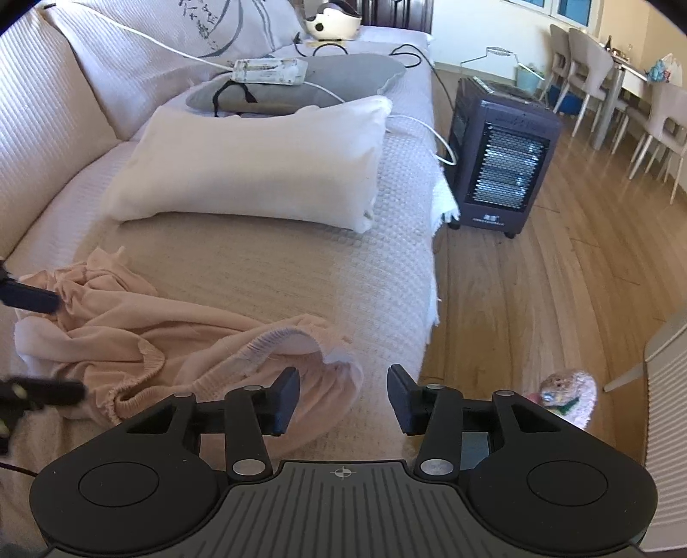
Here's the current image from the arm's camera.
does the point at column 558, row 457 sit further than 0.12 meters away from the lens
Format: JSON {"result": false}
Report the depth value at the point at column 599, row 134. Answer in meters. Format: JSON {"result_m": 1.592}
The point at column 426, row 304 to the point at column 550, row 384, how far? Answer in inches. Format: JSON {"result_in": 10.7}
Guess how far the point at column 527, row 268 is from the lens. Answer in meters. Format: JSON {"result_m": 0.843}
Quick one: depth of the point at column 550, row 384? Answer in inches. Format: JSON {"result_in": 16.0}
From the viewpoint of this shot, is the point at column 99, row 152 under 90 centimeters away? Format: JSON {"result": true}
